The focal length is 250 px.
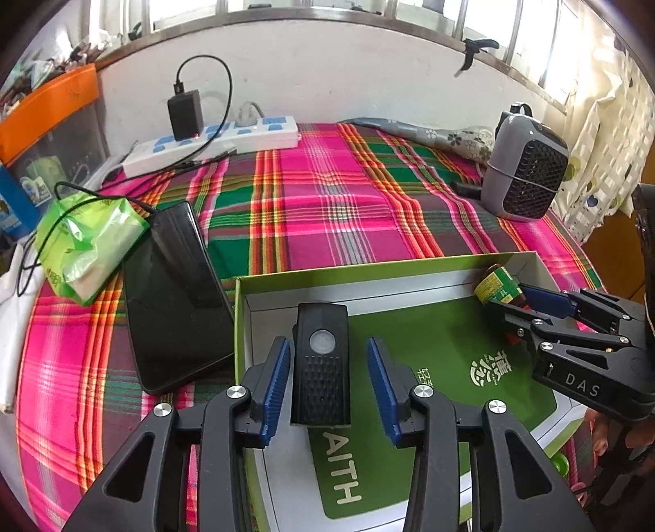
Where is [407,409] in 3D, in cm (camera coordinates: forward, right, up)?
(7.1, 2.6, -4.3)

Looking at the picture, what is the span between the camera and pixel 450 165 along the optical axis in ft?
1.048

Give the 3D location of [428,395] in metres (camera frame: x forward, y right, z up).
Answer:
(0.074, 0.034, -0.040)

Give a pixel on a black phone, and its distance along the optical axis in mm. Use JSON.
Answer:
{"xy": [174, 294], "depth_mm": 145}

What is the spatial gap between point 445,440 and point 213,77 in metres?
0.486

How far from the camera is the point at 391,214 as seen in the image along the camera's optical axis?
0.219 metres

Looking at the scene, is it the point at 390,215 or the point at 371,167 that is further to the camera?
the point at 371,167

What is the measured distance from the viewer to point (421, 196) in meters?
0.246

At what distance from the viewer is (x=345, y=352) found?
0.119 meters

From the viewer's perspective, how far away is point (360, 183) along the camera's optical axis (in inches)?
9.95

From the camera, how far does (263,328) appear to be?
145 millimetres

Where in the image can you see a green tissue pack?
[88, 245]

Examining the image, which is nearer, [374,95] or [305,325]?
[305,325]

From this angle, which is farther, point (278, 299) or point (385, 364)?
point (278, 299)

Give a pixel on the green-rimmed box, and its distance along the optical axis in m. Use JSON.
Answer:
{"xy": [368, 268], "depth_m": 0.140}

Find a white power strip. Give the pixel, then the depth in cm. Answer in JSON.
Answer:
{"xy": [216, 144], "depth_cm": 26.3}

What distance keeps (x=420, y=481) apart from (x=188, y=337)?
0.136 metres

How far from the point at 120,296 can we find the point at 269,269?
12.4 centimetres

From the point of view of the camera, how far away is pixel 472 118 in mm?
376

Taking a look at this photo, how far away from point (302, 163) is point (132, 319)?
0.777 ft

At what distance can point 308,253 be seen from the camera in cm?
18.4
